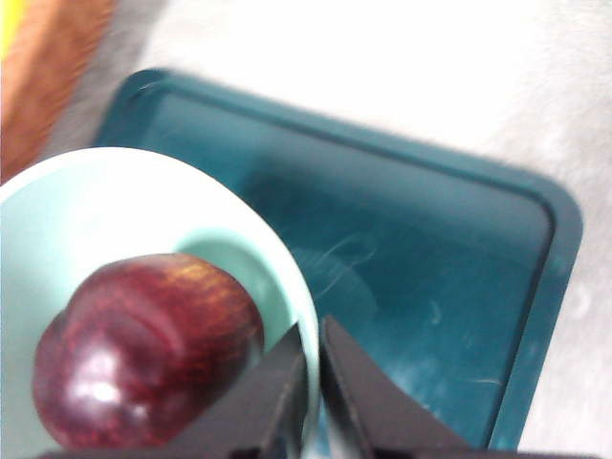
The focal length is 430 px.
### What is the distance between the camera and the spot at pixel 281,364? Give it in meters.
0.093 m

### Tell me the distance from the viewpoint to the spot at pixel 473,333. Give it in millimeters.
207 mm

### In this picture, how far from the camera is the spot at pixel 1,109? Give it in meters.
0.214 m

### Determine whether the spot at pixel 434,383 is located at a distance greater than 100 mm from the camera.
yep

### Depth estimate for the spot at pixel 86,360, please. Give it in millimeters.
109 mm

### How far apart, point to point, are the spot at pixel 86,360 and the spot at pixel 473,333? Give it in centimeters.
16.6 cm

